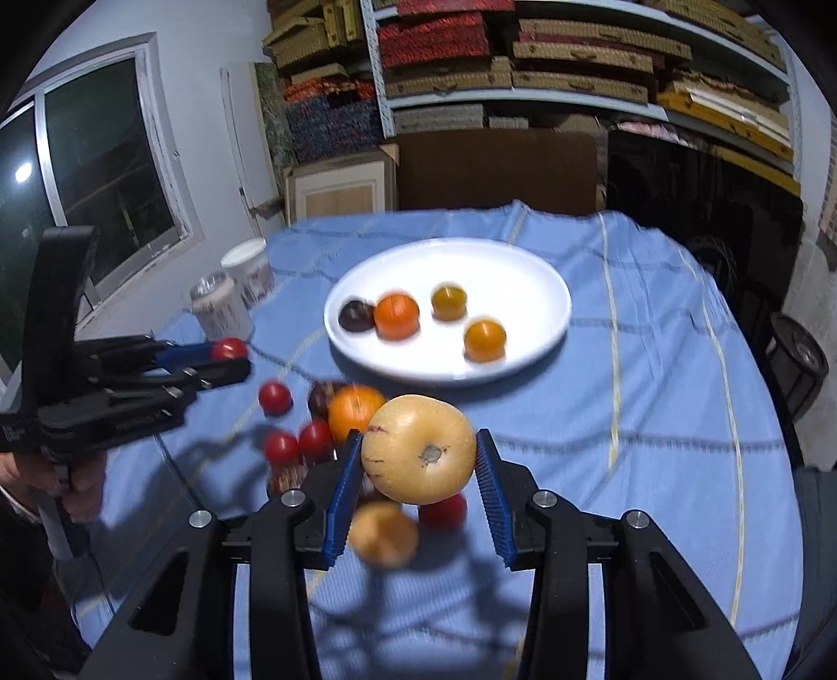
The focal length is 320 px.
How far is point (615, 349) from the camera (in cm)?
27.8
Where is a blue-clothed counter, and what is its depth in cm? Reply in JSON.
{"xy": [654, 419], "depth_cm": 21.1}
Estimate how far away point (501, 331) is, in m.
0.263
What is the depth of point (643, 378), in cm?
22.2
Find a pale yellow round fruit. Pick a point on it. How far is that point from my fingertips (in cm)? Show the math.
Where the fingertips would meet: at (423, 445), depth ≈ 12.9 cm
Pale yellow round fruit: at (419, 450), depth ≈ 10.0 cm
Ahead = object depth − fingertip depth = 10.0 − 12.9 = -2.9 cm
Right of the fingertips ≈ -0.2 cm
Down from the fingertips ≈ -0.6 cm
Distance = √(ahead² + right² + down²) = √((-2.9)² + (-0.2)² + (-0.6)²) = 3.0 cm
